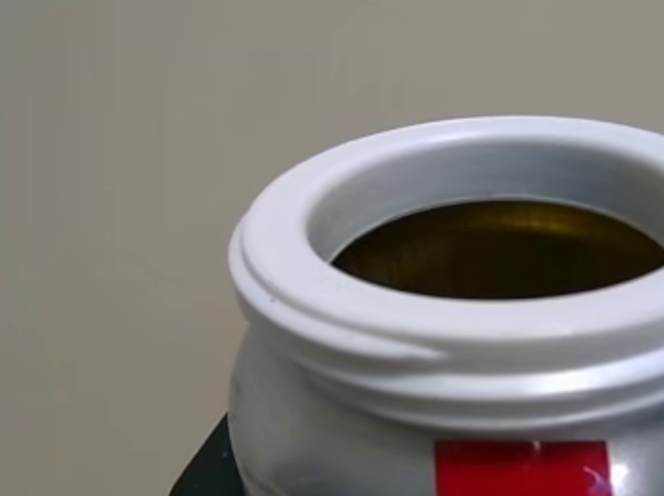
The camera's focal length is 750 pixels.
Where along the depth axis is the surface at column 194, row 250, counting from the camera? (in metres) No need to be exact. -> ~0.35 m
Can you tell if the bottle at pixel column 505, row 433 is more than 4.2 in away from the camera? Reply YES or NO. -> NO
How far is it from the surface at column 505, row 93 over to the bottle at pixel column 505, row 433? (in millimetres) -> ~257 mm
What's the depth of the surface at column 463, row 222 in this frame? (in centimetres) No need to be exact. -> ~10 cm
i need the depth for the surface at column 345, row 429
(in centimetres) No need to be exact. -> ~7 cm
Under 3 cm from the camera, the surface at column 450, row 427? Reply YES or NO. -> NO
